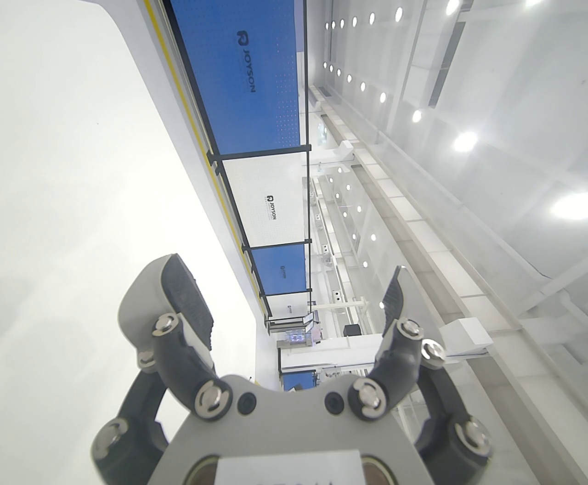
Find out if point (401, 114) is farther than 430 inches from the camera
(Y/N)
N
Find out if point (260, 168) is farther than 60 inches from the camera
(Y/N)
Y
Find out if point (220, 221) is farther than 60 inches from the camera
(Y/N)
Y
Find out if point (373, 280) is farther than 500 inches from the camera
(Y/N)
N
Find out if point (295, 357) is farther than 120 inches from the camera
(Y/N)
Y
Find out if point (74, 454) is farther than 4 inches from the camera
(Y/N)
Y
